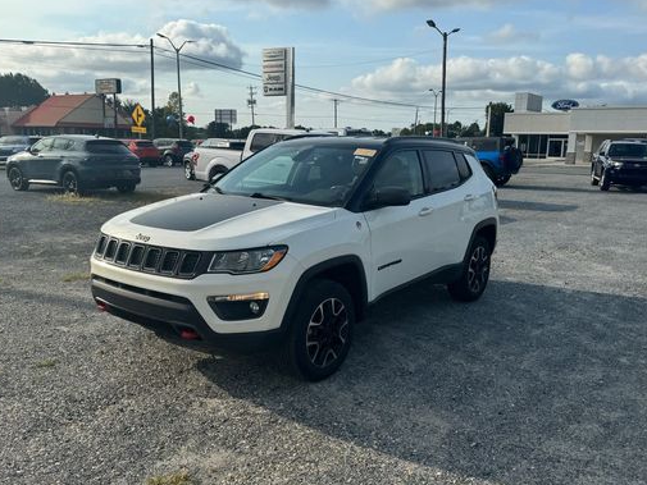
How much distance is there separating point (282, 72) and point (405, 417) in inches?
1480

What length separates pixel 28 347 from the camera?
505 centimetres

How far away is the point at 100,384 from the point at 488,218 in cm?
438

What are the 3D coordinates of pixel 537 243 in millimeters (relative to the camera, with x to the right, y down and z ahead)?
(3762, 24, 10595)

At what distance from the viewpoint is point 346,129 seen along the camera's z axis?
1648 cm

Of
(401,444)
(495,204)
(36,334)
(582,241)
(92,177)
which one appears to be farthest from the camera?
(92,177)

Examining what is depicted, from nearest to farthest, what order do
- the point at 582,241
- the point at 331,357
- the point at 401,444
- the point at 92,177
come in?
the point at 401,444
the point at 331,357
the point at 582,241
the point at 92,177

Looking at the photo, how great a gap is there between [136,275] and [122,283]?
7.4 inches

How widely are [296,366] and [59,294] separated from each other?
3742mm

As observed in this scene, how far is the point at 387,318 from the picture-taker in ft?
19.7

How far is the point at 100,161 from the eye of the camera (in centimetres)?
1646

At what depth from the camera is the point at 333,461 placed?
11.1 feet

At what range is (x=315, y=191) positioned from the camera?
4.88 m

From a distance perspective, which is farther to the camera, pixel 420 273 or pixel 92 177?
pixel 92 177

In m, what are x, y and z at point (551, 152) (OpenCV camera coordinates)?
(23.94, -9.40, 63.54)

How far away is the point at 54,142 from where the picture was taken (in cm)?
1713

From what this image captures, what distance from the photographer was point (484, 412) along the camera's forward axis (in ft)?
13.1

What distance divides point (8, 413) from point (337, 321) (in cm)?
227

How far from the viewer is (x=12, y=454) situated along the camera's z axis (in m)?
3.39

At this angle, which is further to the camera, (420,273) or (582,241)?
(582,241)

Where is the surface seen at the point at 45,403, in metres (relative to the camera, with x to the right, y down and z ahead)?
(-1.85, 1.08, 4.02)

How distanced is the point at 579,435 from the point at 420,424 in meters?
0.98

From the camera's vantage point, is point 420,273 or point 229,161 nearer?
point 420,273
